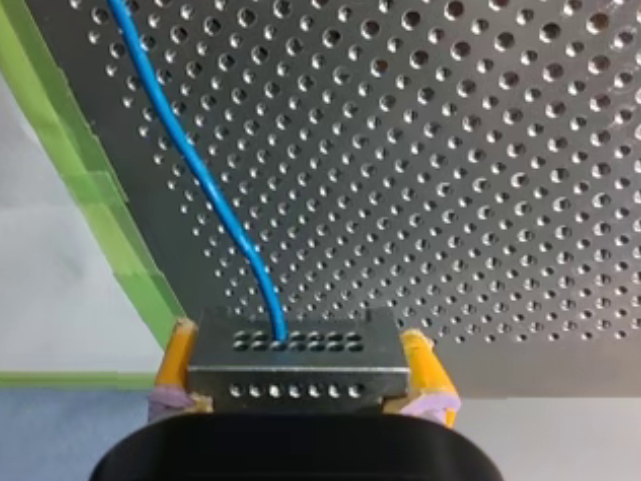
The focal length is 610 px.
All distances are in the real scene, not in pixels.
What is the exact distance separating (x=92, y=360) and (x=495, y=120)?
41.2 centimetres

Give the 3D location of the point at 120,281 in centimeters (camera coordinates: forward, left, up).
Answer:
(46.4, 15.4, -3.1)

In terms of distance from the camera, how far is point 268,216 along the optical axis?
39.0 centimetres

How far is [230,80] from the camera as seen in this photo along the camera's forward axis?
1.083ft

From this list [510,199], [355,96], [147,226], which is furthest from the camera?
[147,226]

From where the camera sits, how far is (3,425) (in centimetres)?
69.0

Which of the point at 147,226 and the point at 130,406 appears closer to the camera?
the point at 147,226

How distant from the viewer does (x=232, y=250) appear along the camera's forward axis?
421 millimetres

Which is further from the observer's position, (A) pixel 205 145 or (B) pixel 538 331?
(B) pixel 538 331

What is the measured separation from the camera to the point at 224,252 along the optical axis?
0.423m

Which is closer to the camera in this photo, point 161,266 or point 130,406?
point 161,266

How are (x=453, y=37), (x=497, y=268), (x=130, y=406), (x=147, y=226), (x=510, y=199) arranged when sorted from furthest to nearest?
(x=130, y=406), (x=147, y=226), (x=497, y=268), (x=510, y=199), (x=453, y=37)

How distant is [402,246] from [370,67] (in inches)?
4.82

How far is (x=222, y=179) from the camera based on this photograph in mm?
377

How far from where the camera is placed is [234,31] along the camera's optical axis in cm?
31.1

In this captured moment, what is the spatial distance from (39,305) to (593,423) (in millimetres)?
533

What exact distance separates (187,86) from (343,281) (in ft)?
0.539

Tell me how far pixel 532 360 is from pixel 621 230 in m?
0.123

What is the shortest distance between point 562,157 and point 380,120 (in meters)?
0.095

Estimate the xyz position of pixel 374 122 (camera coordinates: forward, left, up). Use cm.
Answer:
(33.3, -2.9, 6.3)

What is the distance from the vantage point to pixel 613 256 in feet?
1.186

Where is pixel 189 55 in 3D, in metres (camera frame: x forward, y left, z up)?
(0.325, 0.070, 0.098)

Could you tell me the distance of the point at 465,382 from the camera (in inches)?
18.20
